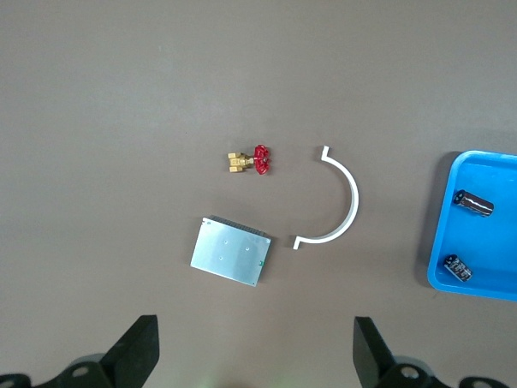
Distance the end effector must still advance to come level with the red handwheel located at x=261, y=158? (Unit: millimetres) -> The forward distance from the fingertips along the approach axis to the red handwheel located at x=261, y=158 is 424 millimetres.
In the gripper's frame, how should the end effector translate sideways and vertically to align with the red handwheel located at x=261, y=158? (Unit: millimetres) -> The in-plane displacement from the gripper axis to the red handwheel located at x=261, y=158 amounts to 17 millimetres left and 114 millimetres up.
